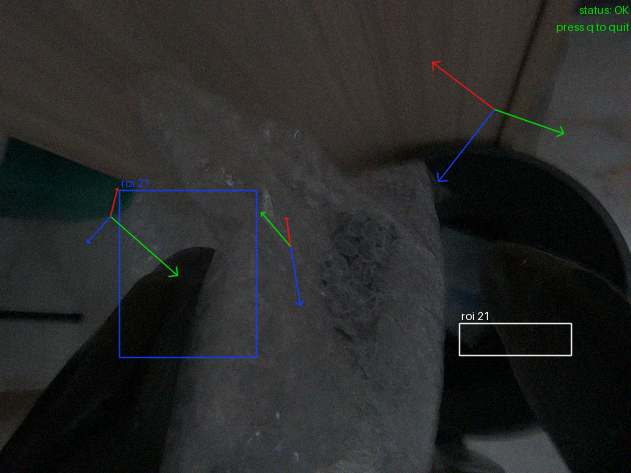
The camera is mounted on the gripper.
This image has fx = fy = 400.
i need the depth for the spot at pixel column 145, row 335 Close to 0.063 meters.
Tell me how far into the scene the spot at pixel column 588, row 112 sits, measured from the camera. 0.630 meters.
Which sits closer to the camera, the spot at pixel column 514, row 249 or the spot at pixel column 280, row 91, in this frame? That's the spot at pixel column 514, row 249.
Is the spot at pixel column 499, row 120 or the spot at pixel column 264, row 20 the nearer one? The closer one is the spot at pixel column 264, row 20.
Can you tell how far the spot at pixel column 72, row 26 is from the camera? It's roughly 0.236 meters from the lens.
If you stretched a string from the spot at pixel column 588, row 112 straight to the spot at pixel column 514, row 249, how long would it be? Approximately 0.695 meters.
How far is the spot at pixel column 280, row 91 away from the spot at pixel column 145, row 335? Around 0.279 meters.
